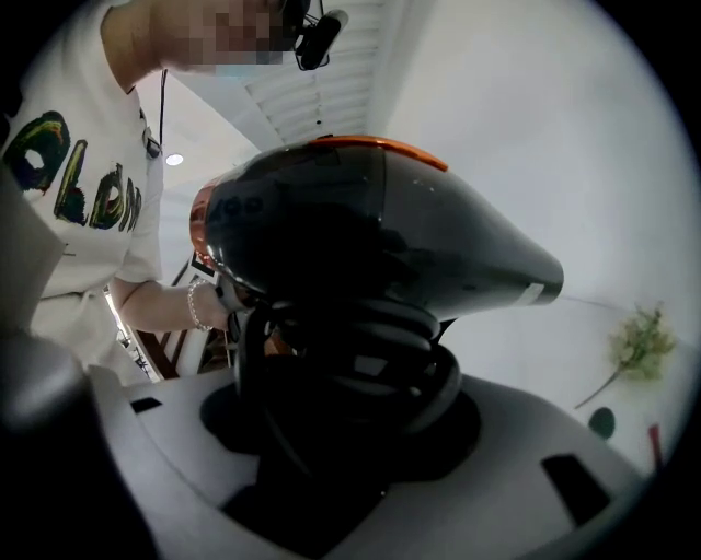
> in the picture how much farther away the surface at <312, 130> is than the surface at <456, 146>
78.9 centimeters
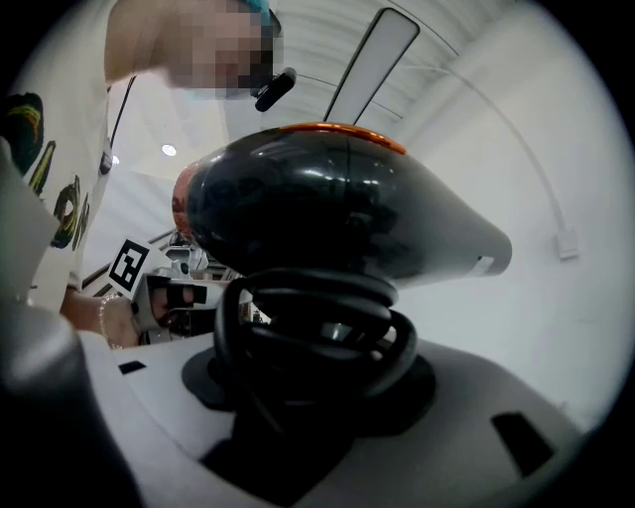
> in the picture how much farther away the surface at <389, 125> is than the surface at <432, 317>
27.1 centimeters
